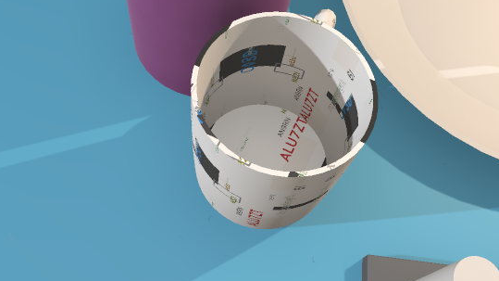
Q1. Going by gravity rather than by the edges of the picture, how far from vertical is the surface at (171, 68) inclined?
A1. 0 degrees

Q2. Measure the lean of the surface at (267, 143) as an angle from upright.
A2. 90 degrees

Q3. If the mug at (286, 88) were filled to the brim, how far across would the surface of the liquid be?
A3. 7.4 cm

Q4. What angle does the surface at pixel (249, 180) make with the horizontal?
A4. 90 degrees

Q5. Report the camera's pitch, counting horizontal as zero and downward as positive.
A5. 64 degrees

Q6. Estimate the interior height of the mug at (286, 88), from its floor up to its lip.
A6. 7.6 cm

